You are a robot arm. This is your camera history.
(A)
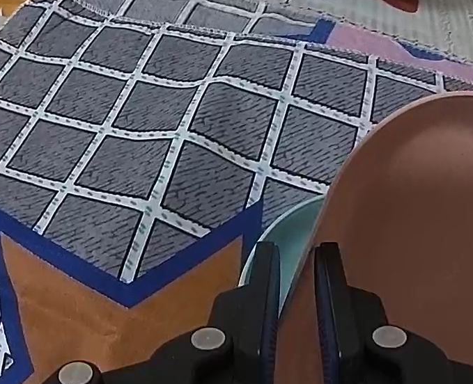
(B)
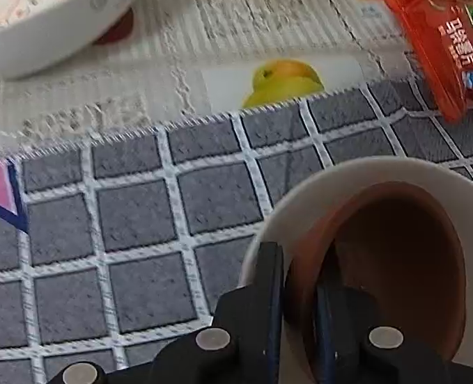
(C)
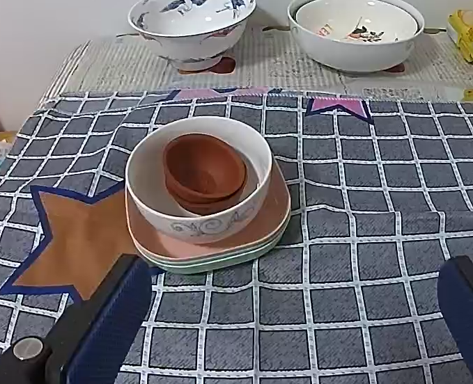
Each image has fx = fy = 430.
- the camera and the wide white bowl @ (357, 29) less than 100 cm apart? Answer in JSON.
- {"estimate": true}
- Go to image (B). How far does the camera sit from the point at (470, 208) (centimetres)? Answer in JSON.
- {"estimate_cm": 15.9}
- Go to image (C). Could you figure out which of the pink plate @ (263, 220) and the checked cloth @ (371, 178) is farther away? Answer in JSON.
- {"estimate": "checked cloth"}
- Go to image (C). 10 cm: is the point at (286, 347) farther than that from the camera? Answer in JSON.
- {"estimate": true}
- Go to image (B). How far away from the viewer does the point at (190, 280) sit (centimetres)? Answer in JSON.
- {"estimate_cm": 19.7}
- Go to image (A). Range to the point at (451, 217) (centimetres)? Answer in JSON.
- {"estimate_cm": 13.2}
